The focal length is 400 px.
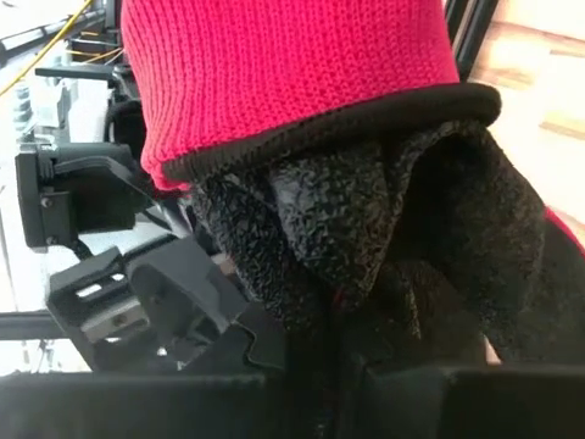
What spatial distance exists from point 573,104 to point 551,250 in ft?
1.266

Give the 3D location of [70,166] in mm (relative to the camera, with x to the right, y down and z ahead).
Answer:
(-127, -30, 215)

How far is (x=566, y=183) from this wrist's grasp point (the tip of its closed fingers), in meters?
0.407

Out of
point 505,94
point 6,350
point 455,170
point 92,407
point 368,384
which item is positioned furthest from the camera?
point 6,350

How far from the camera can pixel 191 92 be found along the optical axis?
0.080 meters

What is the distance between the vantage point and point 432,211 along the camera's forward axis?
0.099 metres

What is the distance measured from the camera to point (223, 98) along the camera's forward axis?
0.259 ft

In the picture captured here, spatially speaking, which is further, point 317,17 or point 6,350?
point 6,350

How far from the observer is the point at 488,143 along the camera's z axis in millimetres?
89

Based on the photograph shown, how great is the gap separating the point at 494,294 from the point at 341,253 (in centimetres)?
5.1

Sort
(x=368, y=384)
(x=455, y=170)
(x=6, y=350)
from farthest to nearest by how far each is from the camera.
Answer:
1. (x=6, y=350)
2. (x=455, y=170)
3. (x=368, y=384)

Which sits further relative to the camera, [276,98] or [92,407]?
[276,98]

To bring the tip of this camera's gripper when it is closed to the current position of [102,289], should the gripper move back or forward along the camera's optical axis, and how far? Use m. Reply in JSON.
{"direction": "forward", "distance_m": 0.065}

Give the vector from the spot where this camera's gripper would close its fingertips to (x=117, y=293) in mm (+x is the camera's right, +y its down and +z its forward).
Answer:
(-82, 15, 65)

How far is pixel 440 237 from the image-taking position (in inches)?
3.95

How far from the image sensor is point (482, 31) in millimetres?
511

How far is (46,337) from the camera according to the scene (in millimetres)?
551

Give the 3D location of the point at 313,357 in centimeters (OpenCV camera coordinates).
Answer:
(0.4, 2.8, 8.1)

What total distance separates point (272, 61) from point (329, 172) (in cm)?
2.5

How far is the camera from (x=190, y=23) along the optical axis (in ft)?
0.258

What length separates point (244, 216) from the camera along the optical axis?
79 millimetres

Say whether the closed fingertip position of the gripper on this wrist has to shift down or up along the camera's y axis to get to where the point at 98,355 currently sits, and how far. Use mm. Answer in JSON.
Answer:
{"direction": "down", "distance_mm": 44}

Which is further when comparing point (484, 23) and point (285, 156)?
point (484, 23)

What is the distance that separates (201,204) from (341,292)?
0.110 ft

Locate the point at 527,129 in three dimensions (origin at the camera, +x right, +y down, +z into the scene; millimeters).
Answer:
(256, -98, 453)

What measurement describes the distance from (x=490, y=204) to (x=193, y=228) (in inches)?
5.12
